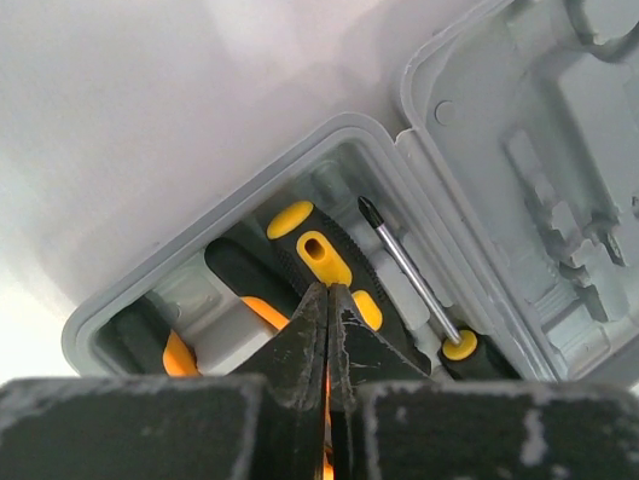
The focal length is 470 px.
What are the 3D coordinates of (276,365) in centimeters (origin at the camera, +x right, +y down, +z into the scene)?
(-0.8, 2.2, 8.5)

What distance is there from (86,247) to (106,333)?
0.028 metres

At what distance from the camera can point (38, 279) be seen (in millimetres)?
154

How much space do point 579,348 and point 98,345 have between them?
0.683ft

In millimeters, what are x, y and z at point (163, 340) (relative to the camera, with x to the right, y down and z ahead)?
(-50, 32, 154)

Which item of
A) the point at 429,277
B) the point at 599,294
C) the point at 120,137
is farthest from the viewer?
the point at 599,294

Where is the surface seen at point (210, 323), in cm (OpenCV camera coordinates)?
(-3.8, 2.9, 16.6)

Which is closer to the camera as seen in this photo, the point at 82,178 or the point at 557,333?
the point at 82,178

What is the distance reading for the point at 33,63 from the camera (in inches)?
5.37

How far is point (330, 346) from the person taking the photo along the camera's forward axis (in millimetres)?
95

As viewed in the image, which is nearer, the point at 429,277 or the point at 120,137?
the point at 120,137

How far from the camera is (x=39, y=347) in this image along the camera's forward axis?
161 millimetres

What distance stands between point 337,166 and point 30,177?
0.096 m

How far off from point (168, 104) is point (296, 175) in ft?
0.151

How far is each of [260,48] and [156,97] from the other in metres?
0.036

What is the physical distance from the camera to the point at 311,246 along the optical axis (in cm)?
14.8

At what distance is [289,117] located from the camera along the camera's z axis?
0.156 metres

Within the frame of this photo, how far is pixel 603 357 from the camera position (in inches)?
8.86

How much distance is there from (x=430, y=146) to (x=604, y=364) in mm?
151

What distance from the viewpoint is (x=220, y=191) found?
15.7cm

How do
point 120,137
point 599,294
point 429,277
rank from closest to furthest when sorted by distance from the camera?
point 120,137 → point 429,277 → point 599,294

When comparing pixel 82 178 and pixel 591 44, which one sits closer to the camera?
pixel 82 178

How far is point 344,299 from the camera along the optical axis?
0.418ft
